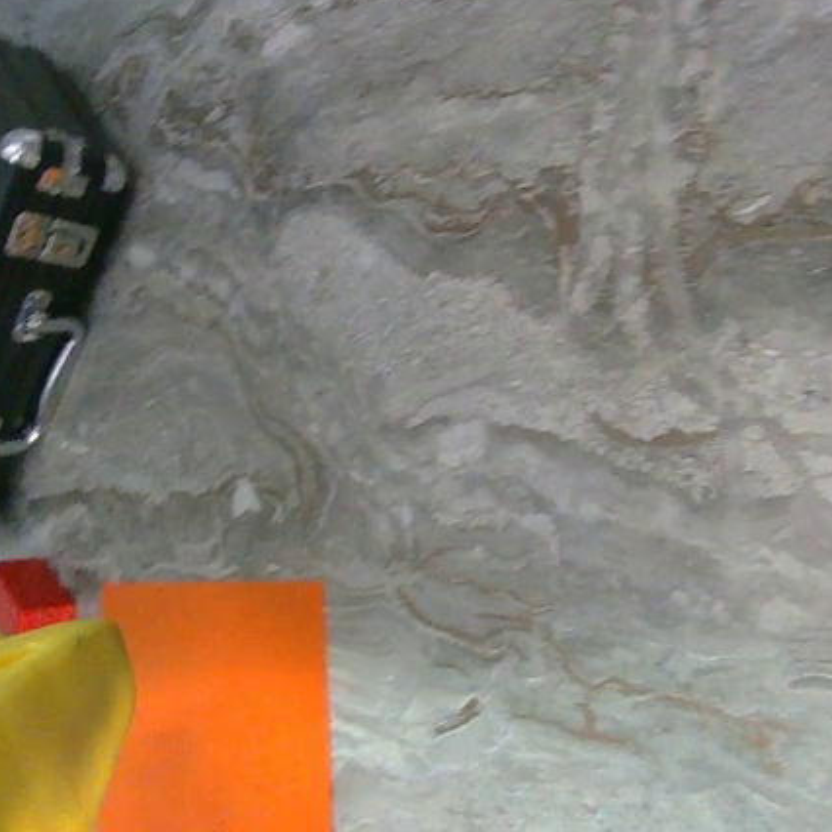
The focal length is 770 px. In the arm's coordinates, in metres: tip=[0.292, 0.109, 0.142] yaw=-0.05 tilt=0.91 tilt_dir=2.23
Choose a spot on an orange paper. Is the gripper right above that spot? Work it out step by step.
Orange paper: pixel (227, 745)
Spot straight below the gripper: (830, 580)
Gap right in the picture: about -0.259 m
Gap up in the picture: about -0.078 m
Picture right, in the arm's axes = (cos(yaw), sin(yaw)) = (cos(-0.05), sin(-0.05)) = (0.999, -0.050)
Picture up, in the arm's axes = (-sin(yaw), cos(yaw)) = (0.050, 0.999)
Move = gap right * picture right + gap up * picture up = -0.259 * (0.999, -0.050) + (-0.078) * (0.050, 0.999) = (-0.263, -0.065) m
Goal = tip + move = (0.292, 0.109) + (-0.263, -0.065) = (0.029, 0.044) m
Length of the move = sqrt((-0.263)^2 + (-0.065)^2) = 0.271 m
Lined up (within 0.02 m)? 0.271 >= 0.02, so no
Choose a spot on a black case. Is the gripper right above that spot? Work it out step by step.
Black case: pixel (14, 196)
Spot straight below the gripper: (830, 580)
Gap right in the picture: about -0.376 m
Gap up in the picture: about 0.190 m
Picture right, in the arm's axes = (cos(yaw), sin(yaw)) = (cos(-0.05), sin(-0.05)) = (0.999, -0.050)
Picture up, in the arm's axes = (-sin(yaw), cos(yaw)) = (0.050, 0.999)
Move = gap right * picture right + gap up * picture up = -0.376 * (0.999, -0.050) + 0.190 * (0.050, 0.999) = (-0.366, 0.209) m
Goal = tip + move = (0.292, 0.109) + (-0.366, 0.209) = (-0.074, 0.318) m
Length of the move = sqrt((-0.366)^2 + 0.209^2) = 0.421 m
Lined up (within 0.02 m)? 0.421 >= 0.02, so no
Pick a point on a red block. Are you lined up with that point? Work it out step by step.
Red block: pixel (22, 596)
Spot straight below the gripper: (830, 580)
Gap right in the picture: about -0.438 m
Gap up in the picture: about -0.022 m
Picture right, in the arm's axes = (cos(yaw), sin(yaw)) = (cos(-0.05), sin(-0.05)) = (0.999, -0.050)
Picture up, in the arm's axes = (-sin(yaw), cos(yaw)) = (0.050, 0.999)
Move = gap right * picture right + gap up * picture up = -0.438 * (0.999, -0.050) + (-0.022) * (0.050, 0.999) = (-0.439, 0.000) m
Goal = tip + move = (0.292, 0.109) + (-0.439, 0.000) = (-0.147, 0.109) m
Length of the move = sqrt((-0.439)^2 + 0.000^2) = 0.439 m
Lined up (within 0.02 m)? 0.439 >= 0.02, so no
